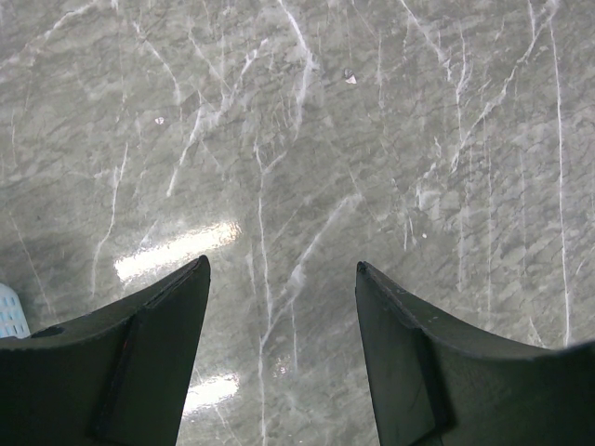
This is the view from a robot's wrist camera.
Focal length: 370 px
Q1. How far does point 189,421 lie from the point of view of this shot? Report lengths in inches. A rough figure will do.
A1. 12 inches

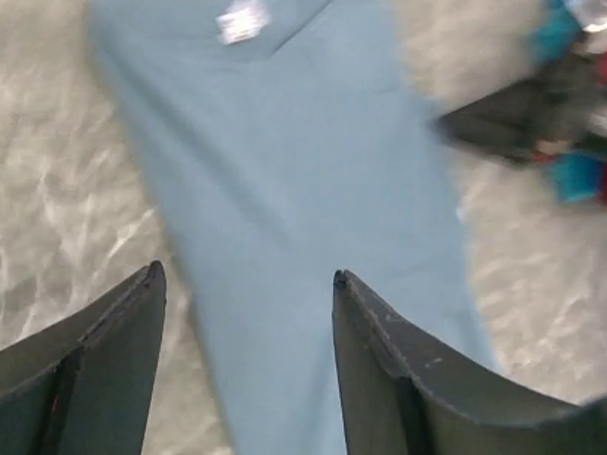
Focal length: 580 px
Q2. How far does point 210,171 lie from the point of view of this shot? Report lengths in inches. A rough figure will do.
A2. 15 inches

